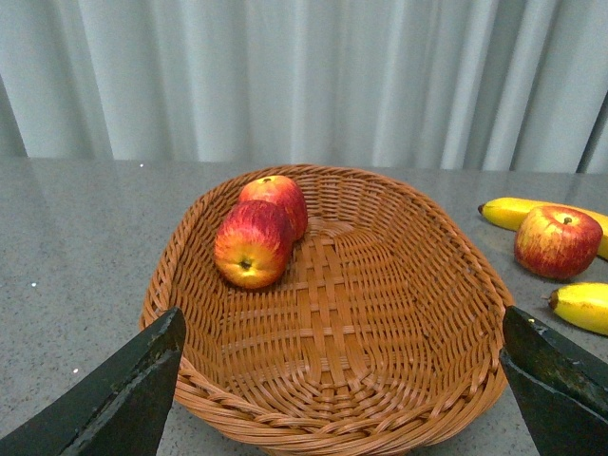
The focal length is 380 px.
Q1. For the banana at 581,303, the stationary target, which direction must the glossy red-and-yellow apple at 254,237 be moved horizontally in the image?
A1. right

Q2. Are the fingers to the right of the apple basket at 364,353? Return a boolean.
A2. False

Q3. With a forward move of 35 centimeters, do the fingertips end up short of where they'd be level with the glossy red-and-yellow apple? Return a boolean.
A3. False

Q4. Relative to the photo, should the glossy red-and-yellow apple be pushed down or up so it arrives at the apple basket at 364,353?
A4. down

